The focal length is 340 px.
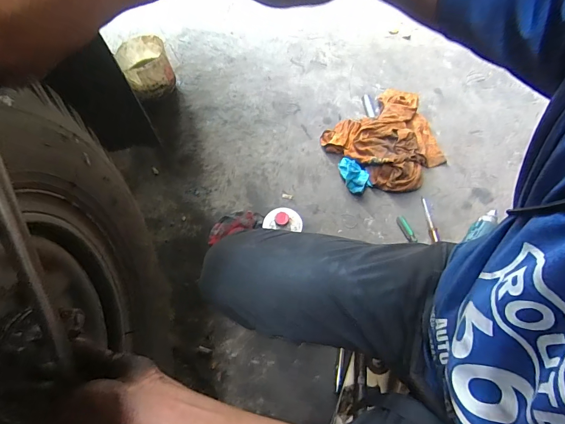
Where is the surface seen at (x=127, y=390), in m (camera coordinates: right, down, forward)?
(-0.154, 0.178, 0.338)

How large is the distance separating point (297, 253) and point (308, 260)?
19 mm

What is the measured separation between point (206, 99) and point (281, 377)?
874 millimetres

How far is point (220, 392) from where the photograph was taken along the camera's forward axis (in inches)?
29.35

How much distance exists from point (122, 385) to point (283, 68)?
112.8 centimetres

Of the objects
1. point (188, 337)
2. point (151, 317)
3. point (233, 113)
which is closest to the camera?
point (151, 317)

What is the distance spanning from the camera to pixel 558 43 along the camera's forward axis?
22.8cm

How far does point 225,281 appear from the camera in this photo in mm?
467

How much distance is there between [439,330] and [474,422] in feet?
0.32

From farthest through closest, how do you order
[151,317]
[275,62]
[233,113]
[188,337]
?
[275,62], [233,113], [188,337], [151,317]

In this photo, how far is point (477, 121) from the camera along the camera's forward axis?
3.494 ft

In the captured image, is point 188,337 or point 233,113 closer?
point 188,337

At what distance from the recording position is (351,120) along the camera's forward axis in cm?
102.0

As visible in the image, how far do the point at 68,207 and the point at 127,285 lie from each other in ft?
0.59

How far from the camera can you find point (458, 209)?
920 mm

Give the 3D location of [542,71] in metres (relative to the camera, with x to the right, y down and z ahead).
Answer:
(0.188, -0.102, 0.245)

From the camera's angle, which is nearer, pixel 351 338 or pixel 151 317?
pixel 351 338

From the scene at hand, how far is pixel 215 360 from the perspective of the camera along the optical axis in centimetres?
77.8

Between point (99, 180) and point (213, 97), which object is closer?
point (99, 180)

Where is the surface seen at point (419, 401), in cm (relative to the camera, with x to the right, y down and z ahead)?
(17.5, 24.2, 43.3)

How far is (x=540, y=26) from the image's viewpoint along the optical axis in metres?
0.21

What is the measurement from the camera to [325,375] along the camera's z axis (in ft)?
2.48

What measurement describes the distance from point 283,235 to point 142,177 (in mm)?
702
